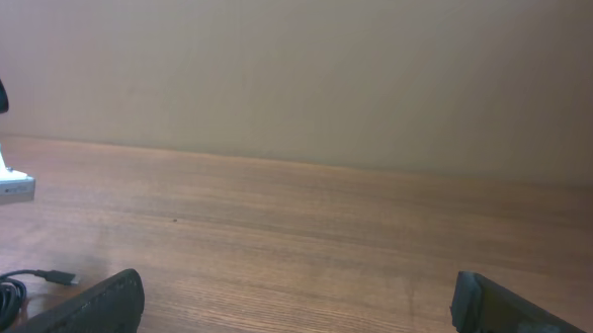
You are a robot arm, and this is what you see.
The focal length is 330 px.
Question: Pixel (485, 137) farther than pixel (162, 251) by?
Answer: 17.6 cm

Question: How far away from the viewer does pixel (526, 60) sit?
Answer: 51.2 cm

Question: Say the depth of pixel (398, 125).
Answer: 59.1 cm

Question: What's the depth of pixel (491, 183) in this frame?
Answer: 57.2 cm

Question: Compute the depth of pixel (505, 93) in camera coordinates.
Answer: 53.7 cm

